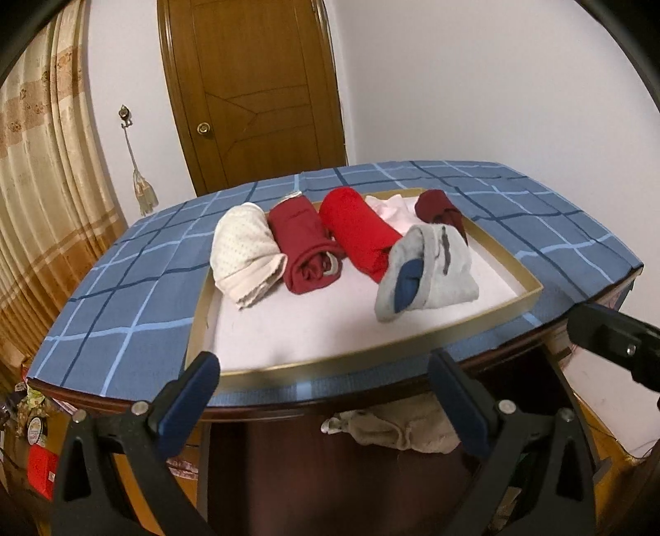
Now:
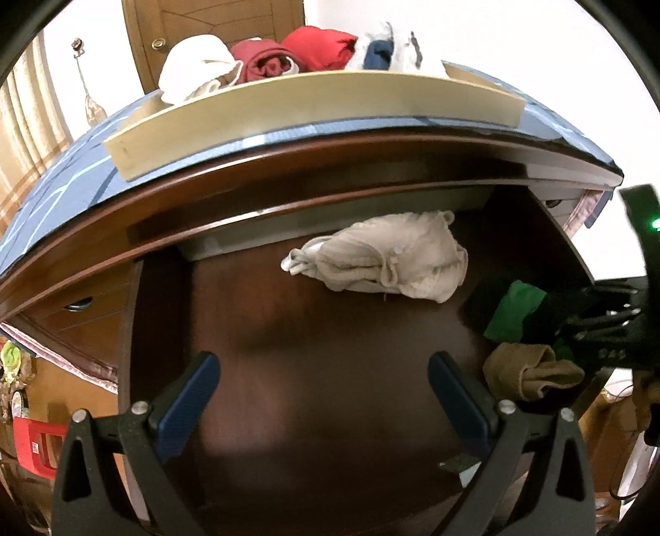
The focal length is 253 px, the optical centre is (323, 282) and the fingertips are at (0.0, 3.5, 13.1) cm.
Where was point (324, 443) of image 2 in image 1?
out of view
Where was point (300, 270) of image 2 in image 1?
[336, 432]
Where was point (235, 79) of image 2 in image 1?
[280, 274]
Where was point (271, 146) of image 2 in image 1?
[316, 398]
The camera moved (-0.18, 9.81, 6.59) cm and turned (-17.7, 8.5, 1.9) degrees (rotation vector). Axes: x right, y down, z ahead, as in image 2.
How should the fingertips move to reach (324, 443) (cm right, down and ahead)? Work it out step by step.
In image 1: out of view, so can't triangulate
Estimated depth ≈ 16.7 cm
Right of the camera ≈ 0.1 cm
Down from the camera ≈ 12.5 cm
Offset = (right, down, depth) − fingertips = (0.1, 12.5, 16.7) − (0.0, 3.5, 13.1) = (0.1, 9.0, 3.6) cm
If I closed now, would that point be between the fingertips? no
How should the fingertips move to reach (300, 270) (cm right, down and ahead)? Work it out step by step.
In image 1: (336, 432)
Lens distortion: too large to triangulate
Estimated depth ≈ 22.5 cm
Right of the camera = (x − centre x) × depth ÷ focal length = (300 − 323) × 22.5 ÷ 253 = -2.0 cm
Down from the camera = (y − centre y) × depth ÷ focal length = (270 − 282) × 22.5 ÷ 253 = -1.1 cm
Offset = (right, down, depth) − fingertips = (-2.0, -1.1, 22.5) − (0.0, 3.5, 13.1) = (-2.0, -4.6, 9.4) cm
If I closed now, would that point be between the fingertips? no
